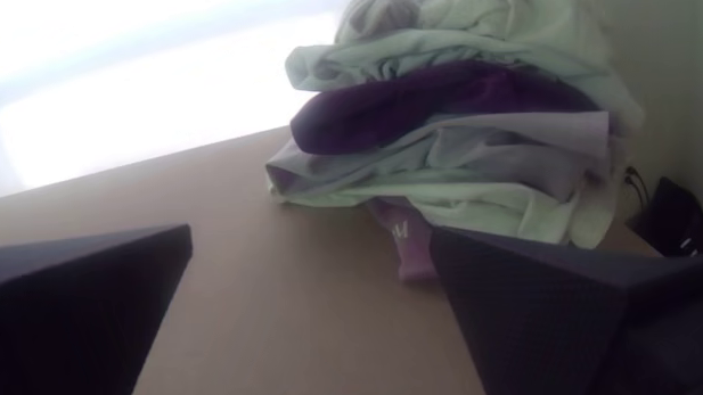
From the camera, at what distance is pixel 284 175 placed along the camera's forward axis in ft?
1.041

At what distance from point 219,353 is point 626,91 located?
32.7cm

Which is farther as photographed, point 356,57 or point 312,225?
point 312,225

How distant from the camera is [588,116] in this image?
202 millimetres

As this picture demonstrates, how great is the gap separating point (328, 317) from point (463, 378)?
0.317 ft

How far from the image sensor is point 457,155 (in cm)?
24.7

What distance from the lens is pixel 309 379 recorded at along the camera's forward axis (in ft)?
0.685

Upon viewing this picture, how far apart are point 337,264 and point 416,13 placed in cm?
20.1

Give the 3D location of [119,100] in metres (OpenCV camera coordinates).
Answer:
(-0.470, -0.184, 0.675)

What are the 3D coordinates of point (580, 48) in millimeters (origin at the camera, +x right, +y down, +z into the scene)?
(152, -89, 209)

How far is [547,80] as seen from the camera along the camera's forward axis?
0.774 ft

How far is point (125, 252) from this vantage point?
0.072 m

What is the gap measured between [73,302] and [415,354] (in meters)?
0.196

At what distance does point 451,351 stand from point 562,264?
171mm

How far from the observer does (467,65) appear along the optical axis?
249 mm

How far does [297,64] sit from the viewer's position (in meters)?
0.301

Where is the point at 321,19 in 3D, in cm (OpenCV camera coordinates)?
(-5.3, -33.4, 68.4)

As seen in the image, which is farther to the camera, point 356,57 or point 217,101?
point 217,101

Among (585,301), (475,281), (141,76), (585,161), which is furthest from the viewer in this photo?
(141,76)

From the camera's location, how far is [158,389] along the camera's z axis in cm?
20.3

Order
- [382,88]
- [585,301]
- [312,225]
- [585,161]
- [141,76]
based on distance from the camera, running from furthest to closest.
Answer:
[141,76], [312,225], [382,88], [585,161], [585,301]

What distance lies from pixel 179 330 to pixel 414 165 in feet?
0.667
